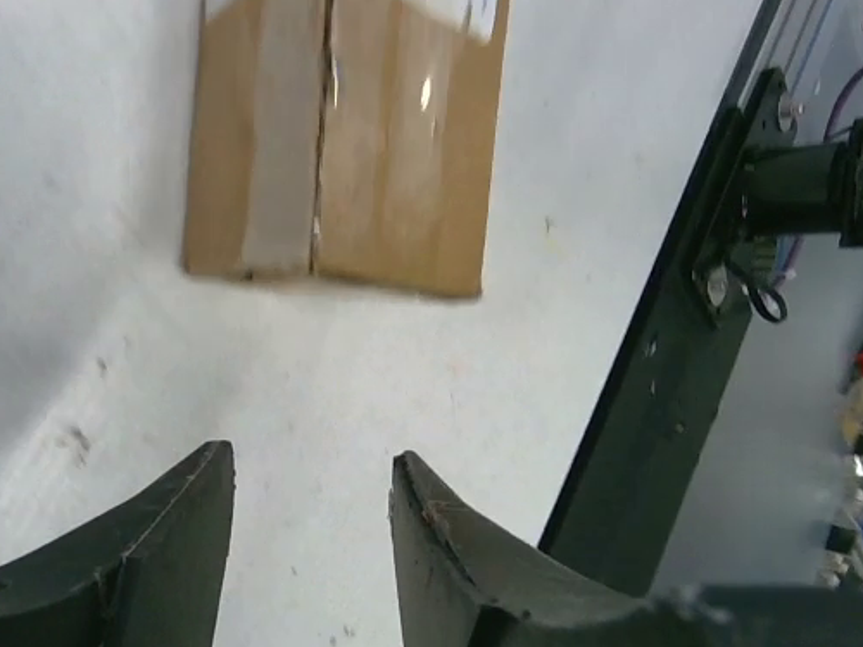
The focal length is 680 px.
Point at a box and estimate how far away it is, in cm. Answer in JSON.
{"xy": [349, 85], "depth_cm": 18.1}
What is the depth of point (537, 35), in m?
0.334
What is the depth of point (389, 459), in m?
0.304
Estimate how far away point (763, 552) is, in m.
0.630
